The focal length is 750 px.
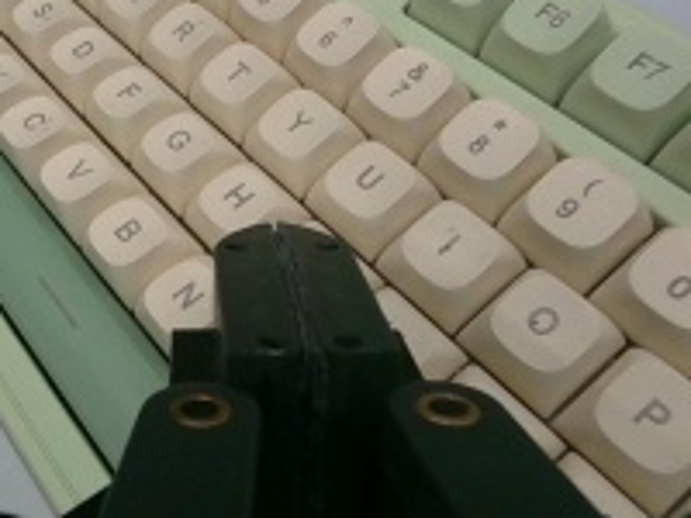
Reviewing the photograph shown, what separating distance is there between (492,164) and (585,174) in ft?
0.047

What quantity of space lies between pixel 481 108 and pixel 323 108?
0.094 ft

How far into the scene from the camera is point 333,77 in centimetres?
14.8

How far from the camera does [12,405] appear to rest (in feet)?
0.414

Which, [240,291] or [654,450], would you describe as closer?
[240,291]

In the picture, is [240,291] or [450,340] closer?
[240,291]

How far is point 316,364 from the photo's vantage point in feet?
0.248

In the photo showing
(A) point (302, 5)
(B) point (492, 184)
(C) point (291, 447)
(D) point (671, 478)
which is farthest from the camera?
(A) point (302, 5)

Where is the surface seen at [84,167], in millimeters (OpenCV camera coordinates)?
(-52, -18, 143)

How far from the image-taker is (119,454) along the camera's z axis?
4.63 inches

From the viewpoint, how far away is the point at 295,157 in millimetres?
141

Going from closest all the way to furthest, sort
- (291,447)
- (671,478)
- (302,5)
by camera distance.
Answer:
(291,447) < (671,478) < (302,5)

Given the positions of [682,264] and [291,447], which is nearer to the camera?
[291,447]

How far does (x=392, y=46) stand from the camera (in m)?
0.148

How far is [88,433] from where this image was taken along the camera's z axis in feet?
0.405

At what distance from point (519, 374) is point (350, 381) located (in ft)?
0.166

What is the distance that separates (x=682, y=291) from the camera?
0.120m

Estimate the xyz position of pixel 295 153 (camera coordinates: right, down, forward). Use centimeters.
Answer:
(-1.0, -2.0, 14.1)

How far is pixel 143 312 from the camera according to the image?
12.8cm

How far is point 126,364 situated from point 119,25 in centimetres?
8.5

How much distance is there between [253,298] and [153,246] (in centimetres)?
5.3

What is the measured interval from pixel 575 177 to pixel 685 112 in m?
0.023

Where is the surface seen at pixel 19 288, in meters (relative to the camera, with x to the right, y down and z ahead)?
(-0.061, 0.006, 0.132)
